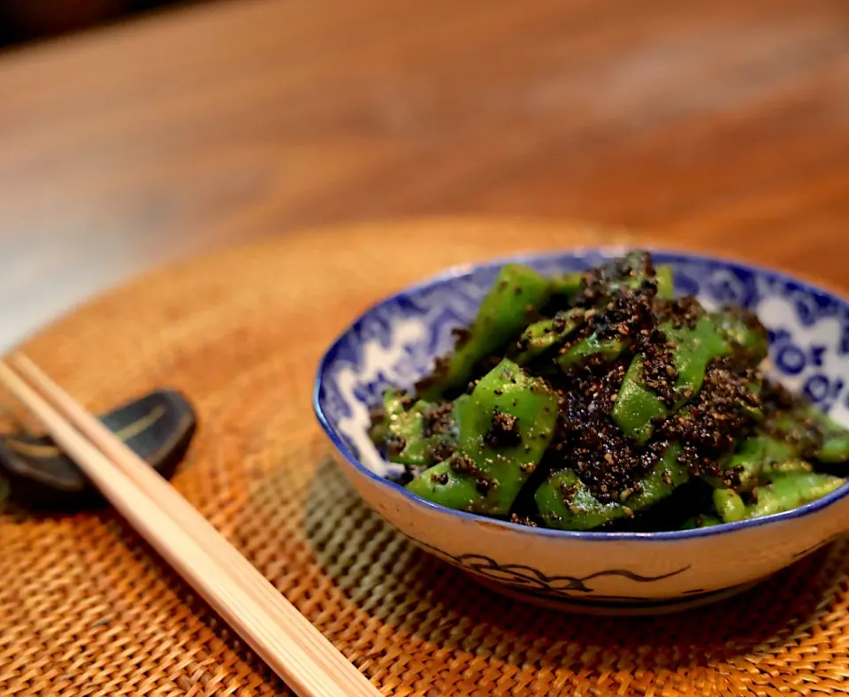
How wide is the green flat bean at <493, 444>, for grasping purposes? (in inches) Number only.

0.8

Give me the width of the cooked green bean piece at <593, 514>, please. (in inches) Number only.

0.6

